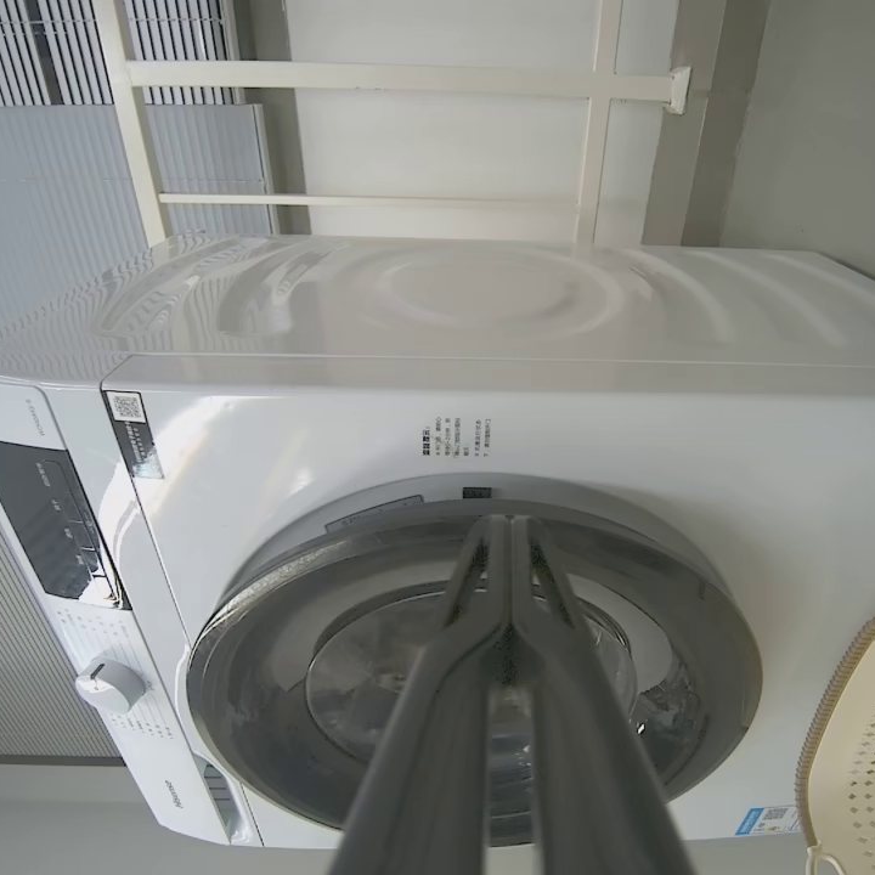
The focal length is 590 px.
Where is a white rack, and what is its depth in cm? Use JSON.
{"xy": [592, 83], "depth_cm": 94.4}
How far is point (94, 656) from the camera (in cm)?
49.4
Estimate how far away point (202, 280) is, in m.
0.517
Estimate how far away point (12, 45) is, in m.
0.853
